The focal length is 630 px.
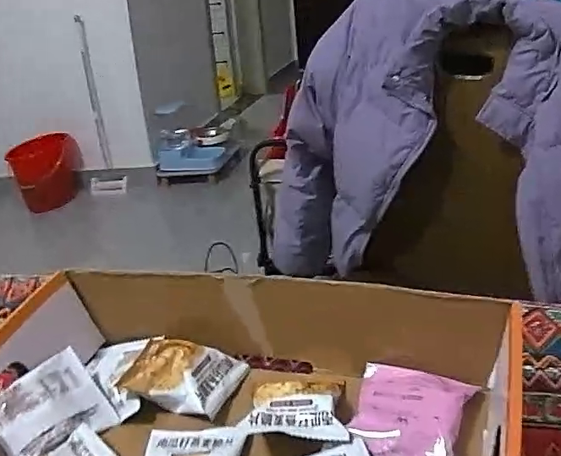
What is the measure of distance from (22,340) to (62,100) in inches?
104.87

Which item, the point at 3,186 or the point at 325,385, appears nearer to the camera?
the point at 325,385

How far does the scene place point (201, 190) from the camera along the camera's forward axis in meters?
2.74

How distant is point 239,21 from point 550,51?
3.18 m

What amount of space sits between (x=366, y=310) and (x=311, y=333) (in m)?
0.04

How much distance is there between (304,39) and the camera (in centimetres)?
468.0

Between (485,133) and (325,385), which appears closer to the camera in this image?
(325,385)

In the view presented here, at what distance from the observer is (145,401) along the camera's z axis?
41.1cm

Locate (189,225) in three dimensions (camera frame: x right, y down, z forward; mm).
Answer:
(-357, -16, 2453)

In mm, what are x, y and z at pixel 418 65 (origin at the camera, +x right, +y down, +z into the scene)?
(213, -268, 979)

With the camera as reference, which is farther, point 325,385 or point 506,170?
point 506,170

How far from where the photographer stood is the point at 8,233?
267.1cm

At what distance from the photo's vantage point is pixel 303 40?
4.68 metres

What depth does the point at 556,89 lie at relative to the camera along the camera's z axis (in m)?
0.89

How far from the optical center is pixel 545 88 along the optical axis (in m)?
0.90

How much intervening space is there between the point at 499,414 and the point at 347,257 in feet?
2.82

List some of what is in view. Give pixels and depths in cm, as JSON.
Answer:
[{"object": "orange-edged cardboard box", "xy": [274, 305], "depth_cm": 41.1}]

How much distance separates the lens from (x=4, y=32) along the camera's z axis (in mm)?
2724
